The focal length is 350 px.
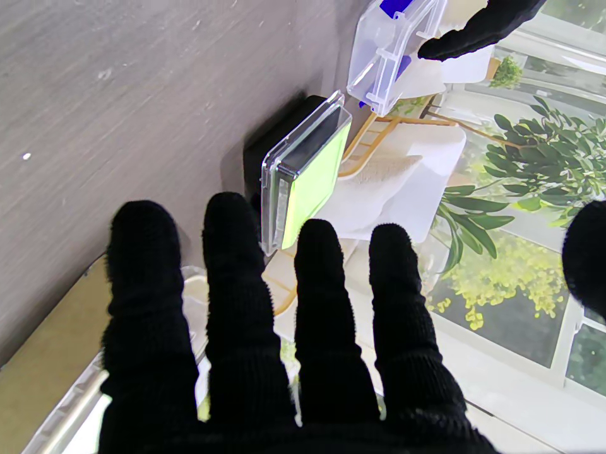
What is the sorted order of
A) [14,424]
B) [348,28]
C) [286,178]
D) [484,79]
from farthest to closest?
[484,79], [348,28], [286,178], [14,424]

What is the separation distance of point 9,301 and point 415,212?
1.716 feet

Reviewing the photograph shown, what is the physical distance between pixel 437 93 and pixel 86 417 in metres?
0.785

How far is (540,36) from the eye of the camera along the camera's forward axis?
81.3cm

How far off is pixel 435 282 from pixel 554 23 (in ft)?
2.513

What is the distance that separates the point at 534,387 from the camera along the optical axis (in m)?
0.431

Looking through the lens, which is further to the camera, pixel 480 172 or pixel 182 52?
pixel 480 172

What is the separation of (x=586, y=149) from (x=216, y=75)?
2.315ft

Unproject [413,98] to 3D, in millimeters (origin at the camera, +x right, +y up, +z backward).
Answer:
(239, 279, -733)

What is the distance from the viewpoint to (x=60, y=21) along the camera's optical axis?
0.473 feet

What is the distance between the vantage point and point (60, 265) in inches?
8.10

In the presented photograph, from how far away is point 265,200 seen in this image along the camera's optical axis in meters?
0.354

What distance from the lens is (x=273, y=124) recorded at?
36.3 centimetres

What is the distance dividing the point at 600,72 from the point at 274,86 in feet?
2.750

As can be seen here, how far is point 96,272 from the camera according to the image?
0.227 meters

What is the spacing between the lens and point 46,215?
0.182 meters

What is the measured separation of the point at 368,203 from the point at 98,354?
0.477 meters

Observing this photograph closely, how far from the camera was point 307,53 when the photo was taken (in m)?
0.355

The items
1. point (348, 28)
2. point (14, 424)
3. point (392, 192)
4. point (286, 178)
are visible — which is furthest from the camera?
point (392, 192)

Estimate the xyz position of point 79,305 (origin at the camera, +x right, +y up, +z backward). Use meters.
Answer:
(-0.138, -0.049, -0.217)

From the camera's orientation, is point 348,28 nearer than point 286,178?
No

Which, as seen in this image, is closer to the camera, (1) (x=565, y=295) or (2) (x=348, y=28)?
(2) (x=348, y=28)

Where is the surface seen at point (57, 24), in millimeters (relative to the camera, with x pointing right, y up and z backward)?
(-102, 85, -144)
